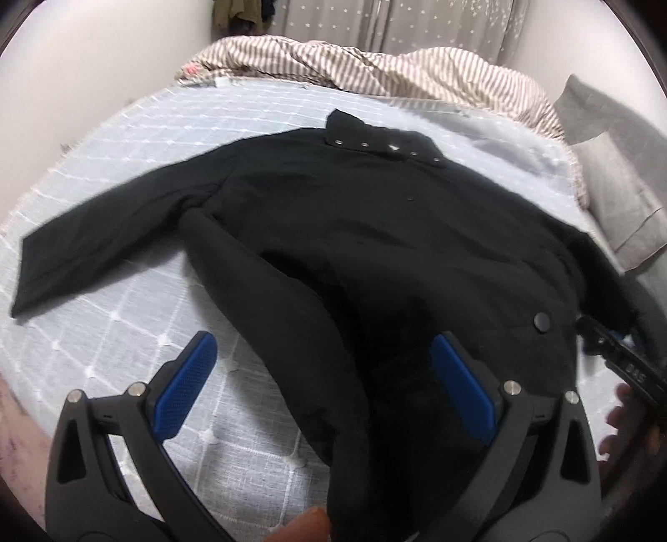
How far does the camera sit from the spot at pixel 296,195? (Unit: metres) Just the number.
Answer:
0.319
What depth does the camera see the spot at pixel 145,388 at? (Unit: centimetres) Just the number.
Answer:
6.4
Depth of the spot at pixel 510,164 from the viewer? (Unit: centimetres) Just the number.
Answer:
64.2
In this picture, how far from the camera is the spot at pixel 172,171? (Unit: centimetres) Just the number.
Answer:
32.0
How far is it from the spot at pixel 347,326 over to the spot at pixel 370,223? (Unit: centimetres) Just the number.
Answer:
16.6
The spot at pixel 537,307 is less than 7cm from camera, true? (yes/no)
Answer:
no
